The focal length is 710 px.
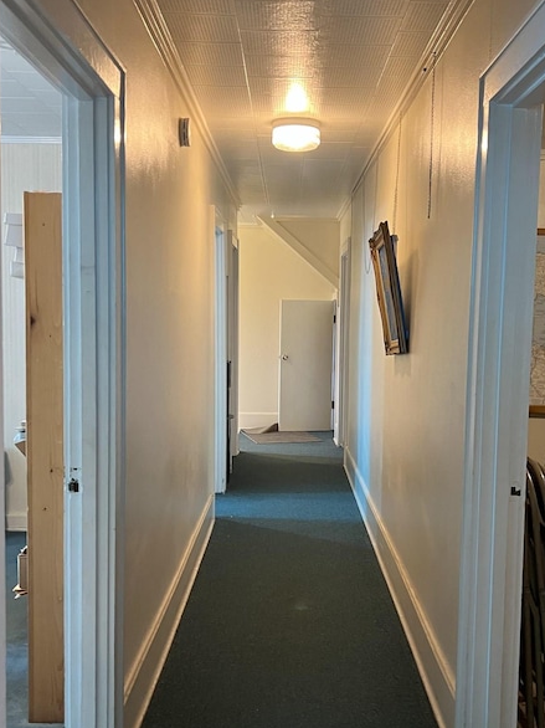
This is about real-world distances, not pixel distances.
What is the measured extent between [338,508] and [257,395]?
3.91 m

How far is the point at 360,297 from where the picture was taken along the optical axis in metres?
5.35

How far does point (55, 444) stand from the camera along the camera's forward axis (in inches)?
92.8

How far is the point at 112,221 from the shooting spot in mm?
1974

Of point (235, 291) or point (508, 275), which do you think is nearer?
point (508, 275)

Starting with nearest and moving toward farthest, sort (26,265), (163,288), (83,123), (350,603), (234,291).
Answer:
(83,123), (26,265), (163,288), (350,603), (234,291)

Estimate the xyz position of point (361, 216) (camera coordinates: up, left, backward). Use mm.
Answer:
(1078, -658, -5179)

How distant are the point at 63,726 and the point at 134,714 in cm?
24

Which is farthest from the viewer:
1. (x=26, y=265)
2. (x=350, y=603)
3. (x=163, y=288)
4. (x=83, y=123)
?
(x=350, y=603)

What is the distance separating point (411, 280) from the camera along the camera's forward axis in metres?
3.25

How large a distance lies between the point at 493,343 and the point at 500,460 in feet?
1.10

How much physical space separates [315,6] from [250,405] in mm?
6815

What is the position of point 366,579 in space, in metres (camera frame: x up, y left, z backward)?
(-1.14, -0.50, -3.71)

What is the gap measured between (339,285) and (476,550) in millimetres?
5712

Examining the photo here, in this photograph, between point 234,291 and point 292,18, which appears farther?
point 234,291

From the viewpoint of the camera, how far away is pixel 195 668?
277 cm

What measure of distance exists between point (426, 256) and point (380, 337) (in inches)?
54.0

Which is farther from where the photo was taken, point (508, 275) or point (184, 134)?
point (184, 134)

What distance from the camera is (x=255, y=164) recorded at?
4894 mm

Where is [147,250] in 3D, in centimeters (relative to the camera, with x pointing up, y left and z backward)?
(39, 42, -244)

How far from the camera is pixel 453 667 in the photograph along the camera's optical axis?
2.26 metres

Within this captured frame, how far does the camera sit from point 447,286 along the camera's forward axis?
8.02ft

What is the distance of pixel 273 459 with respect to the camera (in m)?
6.88
